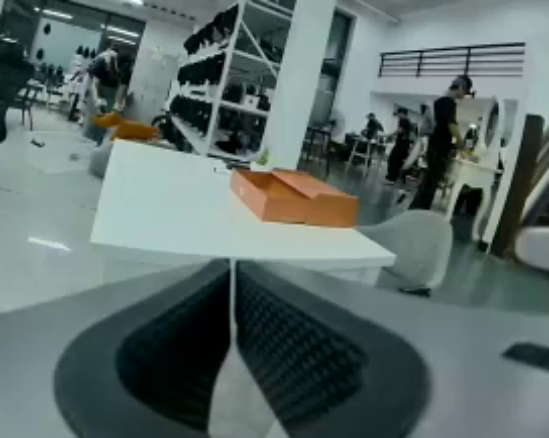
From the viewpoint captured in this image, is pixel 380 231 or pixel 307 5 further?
pixel 307 5

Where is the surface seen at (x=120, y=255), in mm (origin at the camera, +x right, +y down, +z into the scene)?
(-226, 65, 437)

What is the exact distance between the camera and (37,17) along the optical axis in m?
3.183

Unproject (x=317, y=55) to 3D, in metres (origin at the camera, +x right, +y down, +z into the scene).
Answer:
(0.378, -1.256, 2.164)

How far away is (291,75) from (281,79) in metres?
0.102

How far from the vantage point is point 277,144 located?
238.1 centimetres

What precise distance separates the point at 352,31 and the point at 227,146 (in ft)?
11.553

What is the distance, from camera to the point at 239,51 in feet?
7.077

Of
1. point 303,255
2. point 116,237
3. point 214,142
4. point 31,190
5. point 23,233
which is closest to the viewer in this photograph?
point 116,237

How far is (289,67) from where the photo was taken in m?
2.197

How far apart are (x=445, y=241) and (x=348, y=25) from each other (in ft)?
15.328

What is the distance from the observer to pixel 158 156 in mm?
1015

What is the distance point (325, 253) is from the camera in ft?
2.110

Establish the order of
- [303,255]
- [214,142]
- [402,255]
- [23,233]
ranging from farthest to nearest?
1. [214,142]
2. [23,233]
3. [402,255]
4. [303,255]

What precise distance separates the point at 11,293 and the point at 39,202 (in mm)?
1035

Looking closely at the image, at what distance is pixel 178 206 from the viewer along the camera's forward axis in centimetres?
65.1

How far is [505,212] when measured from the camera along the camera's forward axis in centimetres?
266.4

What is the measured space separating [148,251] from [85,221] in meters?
1.884

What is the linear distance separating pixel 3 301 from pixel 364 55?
18.005 feet

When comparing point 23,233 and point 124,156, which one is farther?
point 23,233

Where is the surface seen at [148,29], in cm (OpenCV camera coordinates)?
(-202.3, -295.2, 393.4)

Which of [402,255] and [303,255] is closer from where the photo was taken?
[303,255]

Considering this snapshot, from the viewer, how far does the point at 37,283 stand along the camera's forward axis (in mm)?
1282
